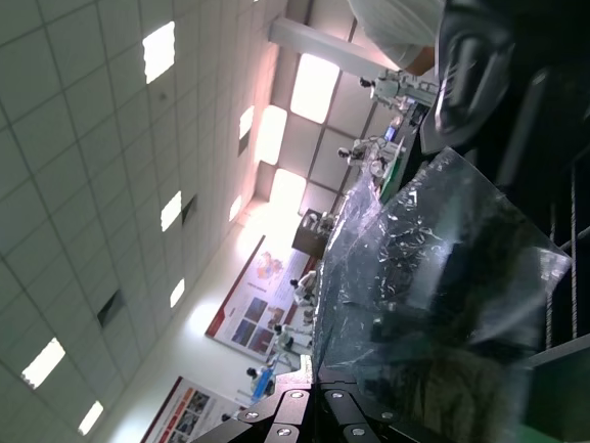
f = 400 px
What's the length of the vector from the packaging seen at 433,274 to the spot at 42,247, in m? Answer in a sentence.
distance from the packaging seen at 433,274 to the spot at 42,247 is roughly 3.74 metres
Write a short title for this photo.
Clear Plastic in a Robot Gripper
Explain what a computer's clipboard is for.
It temporarily holds copied or cut data so that it can be pasted somewhere else.
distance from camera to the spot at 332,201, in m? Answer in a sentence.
In camera coordinates, the spot at 332,201 has a depth of 8.23 metres.
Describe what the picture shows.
A gripper at the bottom edge is by a crinkled sheet of clear plastic, in a sideways view of a lab-like room with a tiled ceiling, bright light panels, wall posters and white equipment.
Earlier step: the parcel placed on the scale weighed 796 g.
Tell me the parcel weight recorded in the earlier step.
796 g
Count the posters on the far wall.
There are two posters on the far wall.
